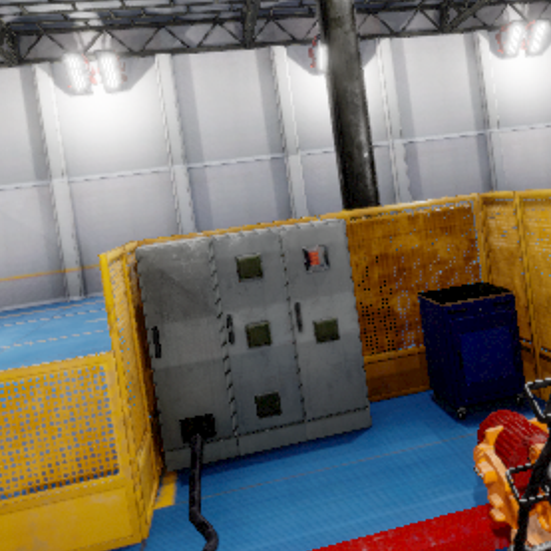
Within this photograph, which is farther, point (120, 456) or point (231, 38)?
point (231, 38)

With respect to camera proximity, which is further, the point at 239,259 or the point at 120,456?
the point at 239,259

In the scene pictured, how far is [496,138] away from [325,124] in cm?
679

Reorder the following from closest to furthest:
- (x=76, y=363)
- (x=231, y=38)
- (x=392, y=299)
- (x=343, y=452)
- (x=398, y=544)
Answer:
(x=398, y=544), (x=76, y=363), (x=343, y=452), (x=392, y=299), (x=231, y=38)

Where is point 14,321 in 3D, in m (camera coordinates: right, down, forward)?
(-7.27, 1.16, 19.94)

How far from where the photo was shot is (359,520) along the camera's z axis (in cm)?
502

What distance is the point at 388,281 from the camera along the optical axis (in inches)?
293

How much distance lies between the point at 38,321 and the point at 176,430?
1368 cm

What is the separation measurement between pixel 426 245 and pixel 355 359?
5.62ft

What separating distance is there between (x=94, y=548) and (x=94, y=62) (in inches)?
786

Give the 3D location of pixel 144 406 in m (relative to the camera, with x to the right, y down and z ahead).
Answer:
(-1.14, 1.16, 6.26)

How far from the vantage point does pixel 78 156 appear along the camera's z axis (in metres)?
22.7

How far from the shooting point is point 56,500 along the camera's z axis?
5313mm

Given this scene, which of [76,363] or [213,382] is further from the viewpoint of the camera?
[213,382]

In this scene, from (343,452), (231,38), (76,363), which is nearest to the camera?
(76,363)

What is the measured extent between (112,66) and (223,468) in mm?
18188

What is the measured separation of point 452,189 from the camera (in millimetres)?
23868

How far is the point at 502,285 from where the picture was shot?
7212 millimetres

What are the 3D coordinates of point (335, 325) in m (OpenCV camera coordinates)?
(0.65, 0.48, 6.61)

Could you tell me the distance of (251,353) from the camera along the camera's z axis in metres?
6.60

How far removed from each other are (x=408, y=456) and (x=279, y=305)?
75.3 inches

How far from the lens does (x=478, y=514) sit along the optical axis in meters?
3.58

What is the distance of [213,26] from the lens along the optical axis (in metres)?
22.5
